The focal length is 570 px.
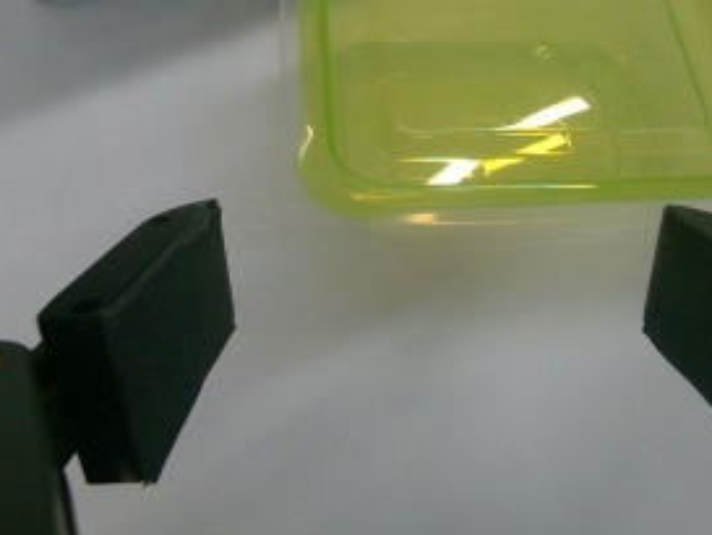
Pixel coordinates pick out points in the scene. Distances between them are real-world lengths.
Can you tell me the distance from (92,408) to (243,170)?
0.443 ft

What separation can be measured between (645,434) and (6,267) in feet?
0.686

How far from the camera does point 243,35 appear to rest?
0.727 feet

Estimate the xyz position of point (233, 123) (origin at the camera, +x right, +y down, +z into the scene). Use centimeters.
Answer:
(-4.4, -5.2, 20.7)

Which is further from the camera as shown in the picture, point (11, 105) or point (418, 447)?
point (11, 105)

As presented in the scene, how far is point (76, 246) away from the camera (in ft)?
0.613

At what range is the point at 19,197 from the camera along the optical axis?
7.54 inches

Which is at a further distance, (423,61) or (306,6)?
(423,61)

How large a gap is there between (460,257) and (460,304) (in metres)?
0.017

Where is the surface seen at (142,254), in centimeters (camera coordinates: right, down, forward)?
(-3.1, -0.2, 8.6)

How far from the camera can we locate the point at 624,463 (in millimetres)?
174

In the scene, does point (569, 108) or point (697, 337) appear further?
point (569, 108)

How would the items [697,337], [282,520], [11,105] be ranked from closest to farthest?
[697,337] < [282,520] < [11,105]

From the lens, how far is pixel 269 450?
169 millimetres

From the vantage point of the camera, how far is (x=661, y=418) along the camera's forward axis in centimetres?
18.0

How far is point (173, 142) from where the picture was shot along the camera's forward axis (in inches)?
7.98

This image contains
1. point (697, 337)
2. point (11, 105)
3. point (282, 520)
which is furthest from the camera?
point (11, 105)

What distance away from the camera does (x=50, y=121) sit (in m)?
0.202

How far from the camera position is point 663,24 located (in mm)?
191

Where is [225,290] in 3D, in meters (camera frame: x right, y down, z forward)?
(-0.023, 0.004, 0.103)

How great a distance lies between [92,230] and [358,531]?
0.410 ft

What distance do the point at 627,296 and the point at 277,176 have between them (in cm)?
13.1

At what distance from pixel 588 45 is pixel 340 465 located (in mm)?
195
